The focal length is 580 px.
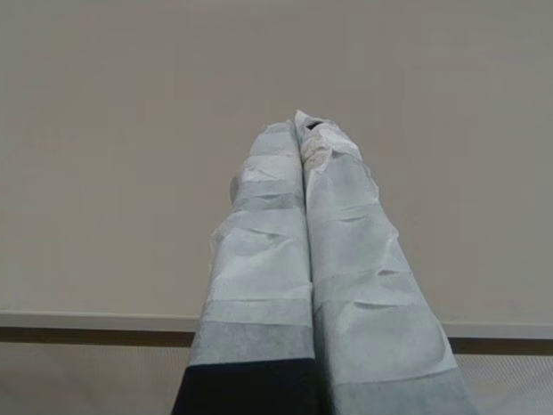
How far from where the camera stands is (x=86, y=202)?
23.8cm

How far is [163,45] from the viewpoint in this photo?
0.942ft

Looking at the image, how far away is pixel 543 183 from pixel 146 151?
0.572ft

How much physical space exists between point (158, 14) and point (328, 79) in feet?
0.33

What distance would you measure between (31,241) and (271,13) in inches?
6.66

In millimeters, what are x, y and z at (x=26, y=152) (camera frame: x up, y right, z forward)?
(24, -112, 250)

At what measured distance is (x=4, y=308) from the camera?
21.2 centimetres

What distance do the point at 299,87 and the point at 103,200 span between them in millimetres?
107

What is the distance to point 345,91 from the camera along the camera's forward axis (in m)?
0.28

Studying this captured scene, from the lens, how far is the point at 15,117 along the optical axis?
10.21 inches

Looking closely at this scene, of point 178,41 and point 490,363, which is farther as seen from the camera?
point 178,41

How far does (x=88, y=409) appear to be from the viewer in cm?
24.4

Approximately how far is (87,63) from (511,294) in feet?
0.72

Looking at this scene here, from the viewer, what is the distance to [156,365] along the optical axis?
223 mm

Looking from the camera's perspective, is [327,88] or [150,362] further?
[327,88]

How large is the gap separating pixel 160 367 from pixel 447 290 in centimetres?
11.4

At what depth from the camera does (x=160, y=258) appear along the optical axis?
0.740 feet

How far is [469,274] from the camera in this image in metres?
0.23

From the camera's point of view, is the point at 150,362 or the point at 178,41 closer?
the point at 150,362

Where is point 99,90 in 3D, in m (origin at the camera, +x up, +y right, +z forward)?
(0.057, -0.086, 0.270)

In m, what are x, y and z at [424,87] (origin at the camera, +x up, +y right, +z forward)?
(0.059, 0.072, 0.280)
